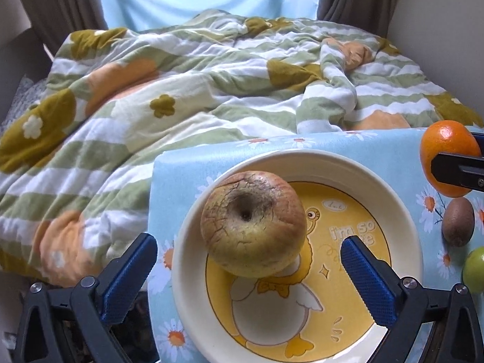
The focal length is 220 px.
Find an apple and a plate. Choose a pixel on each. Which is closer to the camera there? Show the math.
Apple: pixel (253, 224), depth ≈ 12.1 cm
Plate: pixel (407, 240), depth ≈ 14.7 cm
Compare the depths: 12.1 < 14.7
Closer: apple
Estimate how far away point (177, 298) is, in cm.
12.3
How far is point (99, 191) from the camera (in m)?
0.42
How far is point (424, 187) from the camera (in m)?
0.20
